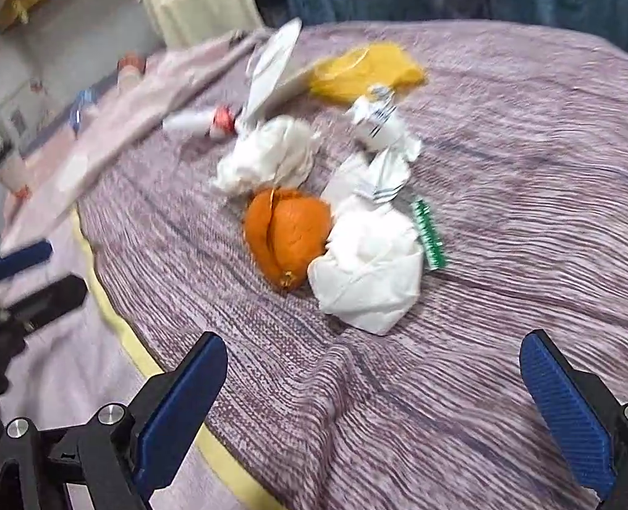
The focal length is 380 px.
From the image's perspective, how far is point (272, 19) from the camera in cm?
187.3

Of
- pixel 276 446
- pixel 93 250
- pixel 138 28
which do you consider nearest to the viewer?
pixel 276 446

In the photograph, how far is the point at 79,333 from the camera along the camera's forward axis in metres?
0.249

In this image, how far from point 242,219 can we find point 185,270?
5.7cm

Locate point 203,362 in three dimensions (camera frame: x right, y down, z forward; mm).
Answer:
(-32, 30, 102)

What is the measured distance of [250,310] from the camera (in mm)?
233

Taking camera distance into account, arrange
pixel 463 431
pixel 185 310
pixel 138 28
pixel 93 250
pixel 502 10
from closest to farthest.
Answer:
pixel 463 431 → pixel 185 310 → pixel 93 250 → pixel 502 10 → pixel 138 28

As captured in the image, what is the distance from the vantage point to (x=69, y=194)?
494 mm

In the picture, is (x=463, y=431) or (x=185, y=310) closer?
(x=463, y=431)

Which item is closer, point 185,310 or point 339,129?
point 185,310

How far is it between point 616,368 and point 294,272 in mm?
185

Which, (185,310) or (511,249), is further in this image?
(185,310)

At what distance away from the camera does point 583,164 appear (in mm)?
169

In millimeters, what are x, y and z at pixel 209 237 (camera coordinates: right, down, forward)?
(-78, -12, 278)

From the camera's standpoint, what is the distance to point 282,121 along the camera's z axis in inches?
10.13

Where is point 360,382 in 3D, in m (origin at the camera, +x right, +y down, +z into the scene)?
(0.021, 0.061, 0.173)

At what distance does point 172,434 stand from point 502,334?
5.54 inches

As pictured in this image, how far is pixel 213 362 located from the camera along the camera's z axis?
0.353 ft

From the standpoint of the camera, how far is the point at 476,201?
8.20 inches

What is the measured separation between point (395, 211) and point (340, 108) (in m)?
0.122

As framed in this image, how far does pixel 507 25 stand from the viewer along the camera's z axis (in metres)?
0.299

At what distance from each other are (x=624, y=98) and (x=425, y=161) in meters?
0.157

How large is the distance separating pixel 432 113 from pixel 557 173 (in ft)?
0.371
